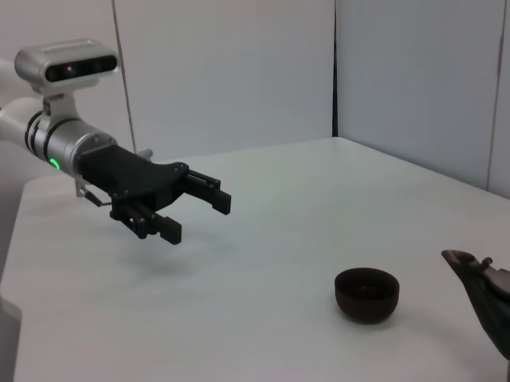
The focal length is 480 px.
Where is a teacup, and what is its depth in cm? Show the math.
Location: (366, 294)
Edge pixels: (335, 295), (398, 295)
Apparent span = 398 − 335 = 63 px
Real span ≈ 4.9 cm
Distance = focal length × real span / apparent span = 480 × 4.9 / 63 = 37.3 cm
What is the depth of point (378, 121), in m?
0.872
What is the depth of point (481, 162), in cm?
66.7
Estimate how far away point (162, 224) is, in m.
0.442
